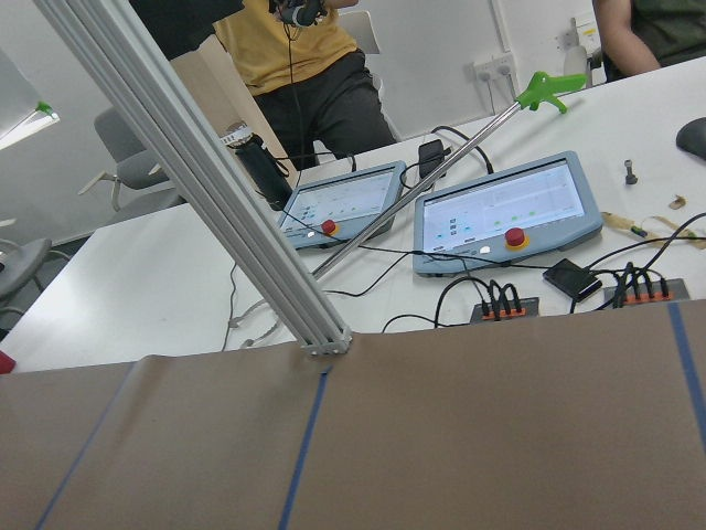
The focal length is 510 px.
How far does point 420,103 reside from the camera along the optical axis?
2.466 m

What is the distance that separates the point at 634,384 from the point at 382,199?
0.650 meters

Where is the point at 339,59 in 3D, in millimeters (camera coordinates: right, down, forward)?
(-45, -601, 1501)

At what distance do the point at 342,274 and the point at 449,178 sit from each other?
0.979 ft

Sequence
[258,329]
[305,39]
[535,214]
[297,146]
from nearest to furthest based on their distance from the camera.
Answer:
[535,214] → [258,329] → [305,39] → [297,146]

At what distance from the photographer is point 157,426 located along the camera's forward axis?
728mm

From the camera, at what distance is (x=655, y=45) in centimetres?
126.2

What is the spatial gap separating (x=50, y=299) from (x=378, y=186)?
3.475ft

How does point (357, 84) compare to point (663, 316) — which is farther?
point (357, 84)

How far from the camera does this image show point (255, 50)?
1455mm

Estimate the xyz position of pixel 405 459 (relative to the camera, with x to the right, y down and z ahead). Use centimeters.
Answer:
(5.3, 20.3, 52.7)

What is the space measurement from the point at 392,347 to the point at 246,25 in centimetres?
114.9

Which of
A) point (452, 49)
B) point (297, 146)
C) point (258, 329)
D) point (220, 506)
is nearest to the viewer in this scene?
point (220, 506)

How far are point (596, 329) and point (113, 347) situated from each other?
1006 millimetres

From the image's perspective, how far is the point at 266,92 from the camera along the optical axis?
4.934ft

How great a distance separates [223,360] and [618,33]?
1.238 meters

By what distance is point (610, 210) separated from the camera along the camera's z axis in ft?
2.597

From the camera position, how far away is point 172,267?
129.7 cm

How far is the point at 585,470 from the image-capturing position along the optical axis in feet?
1.464

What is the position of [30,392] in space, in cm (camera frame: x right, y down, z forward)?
(-60.5, 24.1, 95.0)

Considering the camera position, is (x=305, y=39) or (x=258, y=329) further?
(x=305, y=39)

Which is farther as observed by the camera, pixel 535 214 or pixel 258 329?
pixel 258 329

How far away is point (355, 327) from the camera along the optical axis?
0.854m
